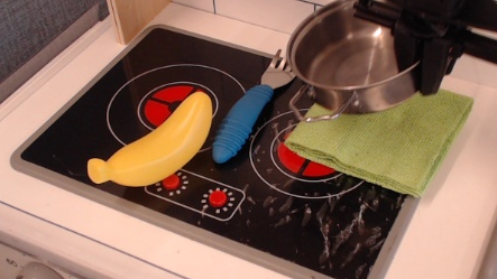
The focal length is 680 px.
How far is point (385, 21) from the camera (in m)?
0.414
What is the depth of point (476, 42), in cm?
38.9
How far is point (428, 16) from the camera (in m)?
0.380
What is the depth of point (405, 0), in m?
0.386
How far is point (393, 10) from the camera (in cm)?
41.0
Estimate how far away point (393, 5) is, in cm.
41.3
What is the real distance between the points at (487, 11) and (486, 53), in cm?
2.4
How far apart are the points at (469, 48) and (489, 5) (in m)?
0.027
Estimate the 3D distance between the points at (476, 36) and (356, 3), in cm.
7.5
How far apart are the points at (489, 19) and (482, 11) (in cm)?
0.7
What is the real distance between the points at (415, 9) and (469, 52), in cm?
4.2
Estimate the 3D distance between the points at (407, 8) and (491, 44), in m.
0.052
